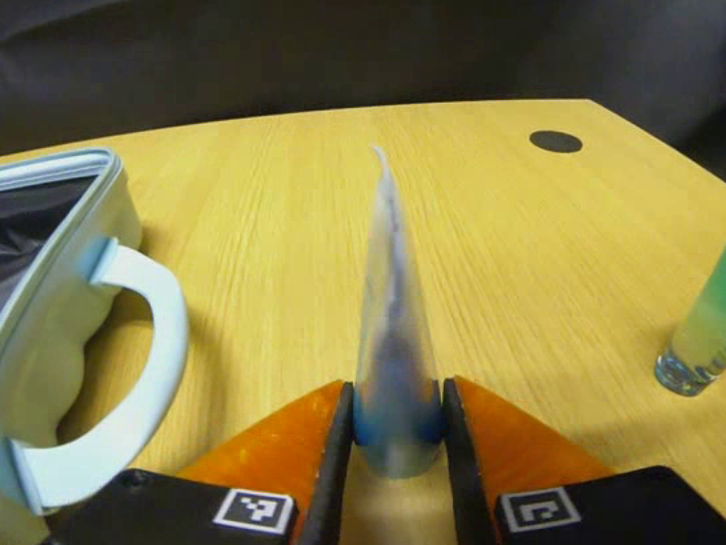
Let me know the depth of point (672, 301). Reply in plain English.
The depth is 189 mm.
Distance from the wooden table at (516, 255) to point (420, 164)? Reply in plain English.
Roughly 140 mm in a straight line.
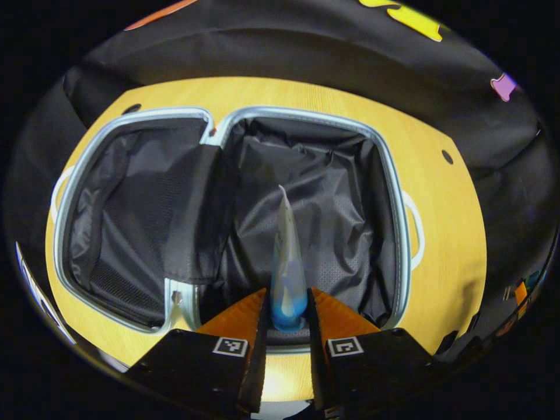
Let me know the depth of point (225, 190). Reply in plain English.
The depth is 202 mm.
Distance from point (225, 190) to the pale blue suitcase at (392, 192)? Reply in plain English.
Roughly 197 mm in a straight line.
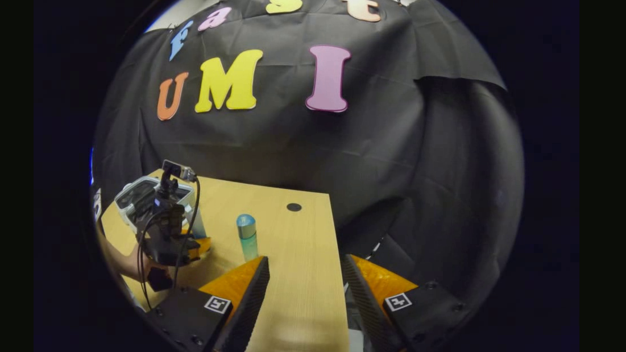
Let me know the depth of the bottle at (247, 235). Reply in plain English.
The depth is 301 mm.
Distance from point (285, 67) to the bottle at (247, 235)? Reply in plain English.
Roughly 654 mm in a straight line.
